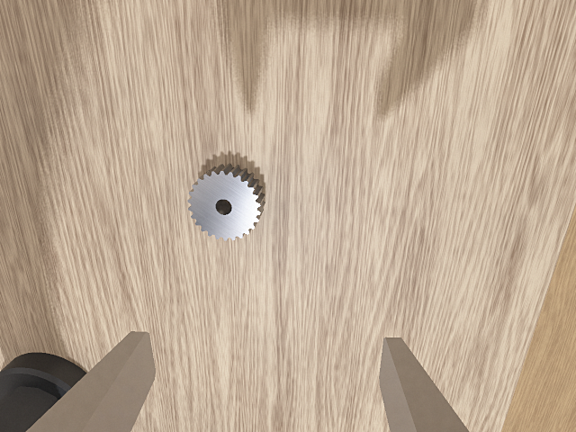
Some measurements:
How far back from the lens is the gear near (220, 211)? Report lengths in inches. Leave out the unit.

8.7

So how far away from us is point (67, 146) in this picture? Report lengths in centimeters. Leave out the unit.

23.3

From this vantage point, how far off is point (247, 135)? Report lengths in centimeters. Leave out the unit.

21.8

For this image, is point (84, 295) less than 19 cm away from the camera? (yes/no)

No.

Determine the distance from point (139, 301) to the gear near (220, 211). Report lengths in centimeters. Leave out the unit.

10.9

